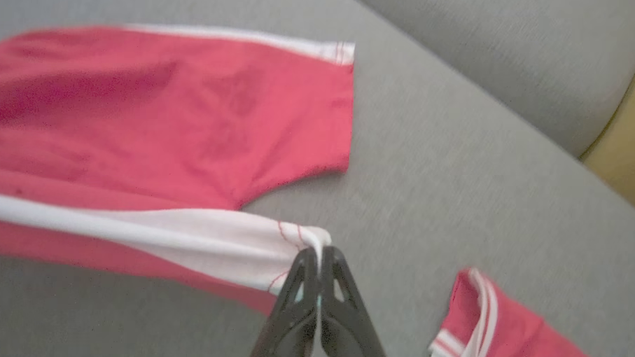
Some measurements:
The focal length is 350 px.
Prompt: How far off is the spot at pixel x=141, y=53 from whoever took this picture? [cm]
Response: It's about 30.7 cm away.

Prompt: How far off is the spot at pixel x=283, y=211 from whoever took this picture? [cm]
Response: It's about 27.7 cm away.

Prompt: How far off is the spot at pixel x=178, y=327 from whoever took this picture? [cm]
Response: It's about 22.9 cm away.

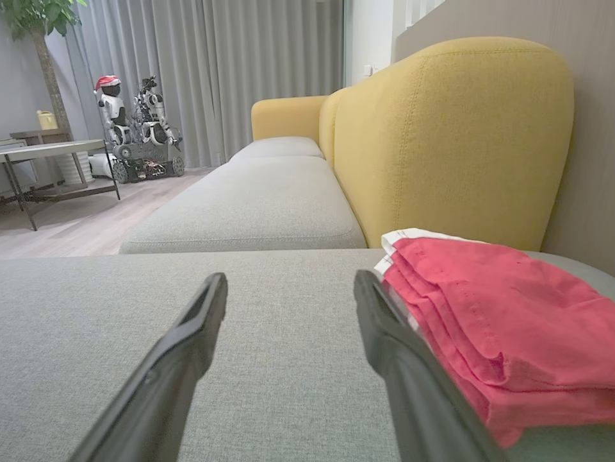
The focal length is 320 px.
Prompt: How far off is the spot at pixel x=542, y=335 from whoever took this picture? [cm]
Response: It's about 19.0 cm away.

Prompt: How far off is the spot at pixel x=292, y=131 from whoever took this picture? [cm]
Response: It's about 290.6 cm away.

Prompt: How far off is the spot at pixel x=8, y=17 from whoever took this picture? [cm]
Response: It's about 252.8 cm away.

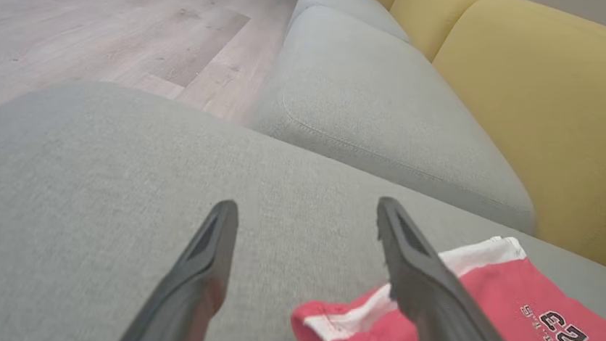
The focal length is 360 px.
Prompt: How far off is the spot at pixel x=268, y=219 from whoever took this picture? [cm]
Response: It's about 29.5 cm away.

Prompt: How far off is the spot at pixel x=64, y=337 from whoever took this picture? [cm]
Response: It's about 17.6 cm away.

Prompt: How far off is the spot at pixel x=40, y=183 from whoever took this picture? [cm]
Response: It's about 24.9 cm away.

